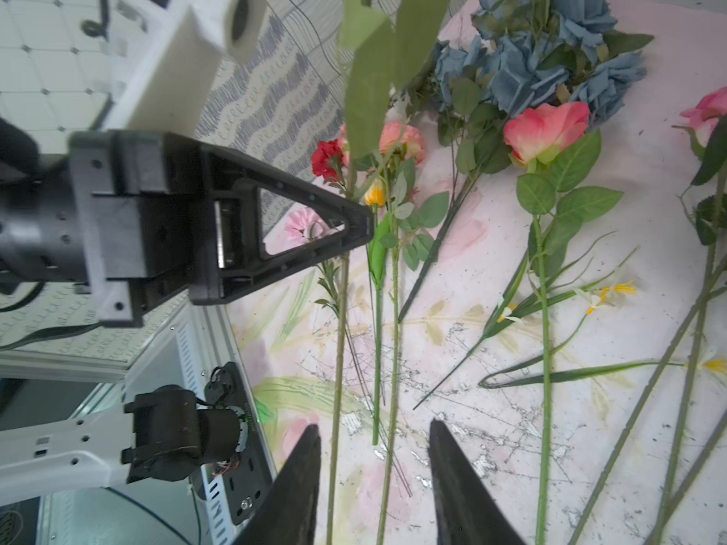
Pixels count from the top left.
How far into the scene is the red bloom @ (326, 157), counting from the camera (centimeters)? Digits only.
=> 48.5
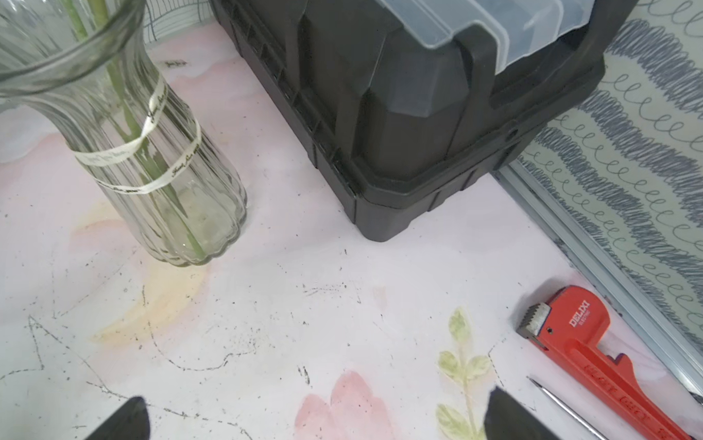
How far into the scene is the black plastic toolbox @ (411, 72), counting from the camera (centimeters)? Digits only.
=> 17.7
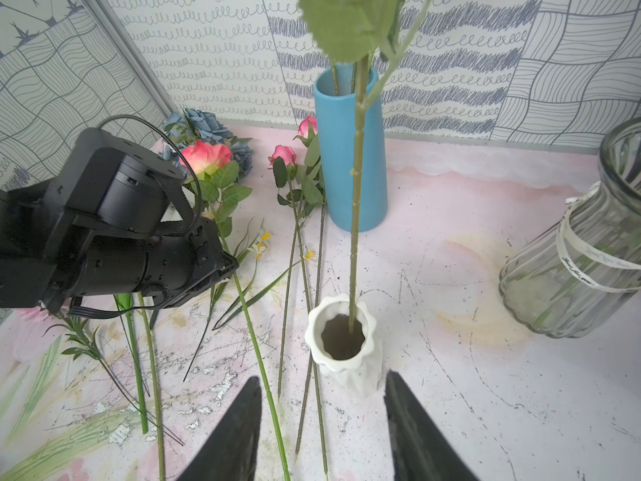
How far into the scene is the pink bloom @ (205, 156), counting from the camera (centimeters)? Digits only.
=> 35.0
